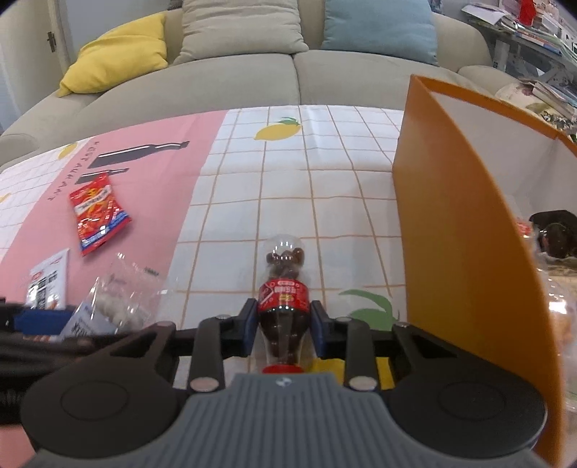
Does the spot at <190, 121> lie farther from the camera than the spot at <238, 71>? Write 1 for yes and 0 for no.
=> 0
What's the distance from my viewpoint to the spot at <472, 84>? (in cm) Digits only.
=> 58.2
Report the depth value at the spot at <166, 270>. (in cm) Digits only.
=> 20.2
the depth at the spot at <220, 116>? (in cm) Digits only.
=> 40.2
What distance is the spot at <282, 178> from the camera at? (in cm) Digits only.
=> 27.4
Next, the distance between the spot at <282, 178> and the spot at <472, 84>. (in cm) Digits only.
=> 79.1
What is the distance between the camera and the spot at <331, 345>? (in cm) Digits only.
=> 9.4
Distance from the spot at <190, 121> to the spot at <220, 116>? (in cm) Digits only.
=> 5.2
